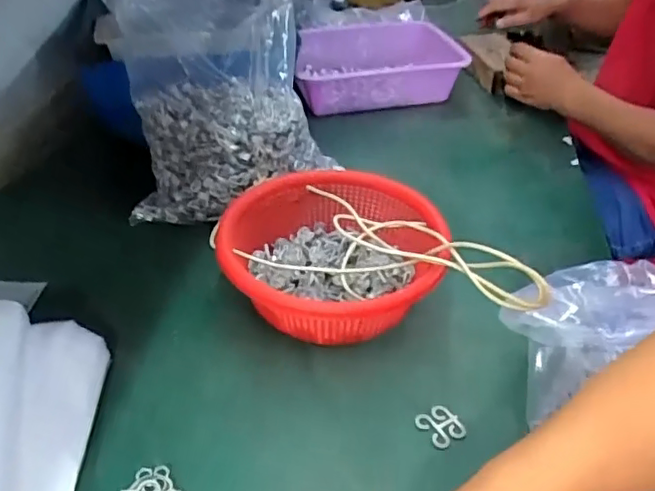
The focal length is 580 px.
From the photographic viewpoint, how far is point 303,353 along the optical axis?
1.826 ft

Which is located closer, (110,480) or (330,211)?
(110,480)

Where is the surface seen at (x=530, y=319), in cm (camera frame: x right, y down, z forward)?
(16.1, 5.9, 46.1)

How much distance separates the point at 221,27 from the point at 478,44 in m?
0.52

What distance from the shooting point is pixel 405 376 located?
53.3 cm

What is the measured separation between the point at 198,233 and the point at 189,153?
0.10 m

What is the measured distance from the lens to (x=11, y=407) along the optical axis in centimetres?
45.7

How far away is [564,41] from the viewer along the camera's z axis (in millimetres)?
1114

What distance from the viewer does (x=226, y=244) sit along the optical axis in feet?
1.86

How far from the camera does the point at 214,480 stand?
458mm

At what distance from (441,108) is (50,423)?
713 millimetres

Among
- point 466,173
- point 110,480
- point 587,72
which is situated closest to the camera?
point 110,480

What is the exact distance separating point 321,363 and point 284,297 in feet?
0.28

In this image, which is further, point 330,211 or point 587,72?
point 587,72

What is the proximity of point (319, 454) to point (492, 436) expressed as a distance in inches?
5.86

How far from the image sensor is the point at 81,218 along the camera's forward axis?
0.72 m

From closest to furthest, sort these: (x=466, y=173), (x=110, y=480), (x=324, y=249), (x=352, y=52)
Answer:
1. (x=110, y=480)
2. (x=324, y=249)
3. (x=466, y=173)
4. (x=352, y=52)

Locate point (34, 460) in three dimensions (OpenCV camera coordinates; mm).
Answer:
(-220, 162, 437)

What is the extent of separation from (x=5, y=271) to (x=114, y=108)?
10.57 inches

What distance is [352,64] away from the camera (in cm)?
103.0

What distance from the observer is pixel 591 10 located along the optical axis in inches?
40.78

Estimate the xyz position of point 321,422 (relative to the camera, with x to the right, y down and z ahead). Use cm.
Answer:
(-0.5, 15.4, 50.5)

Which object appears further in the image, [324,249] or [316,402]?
[324,249]
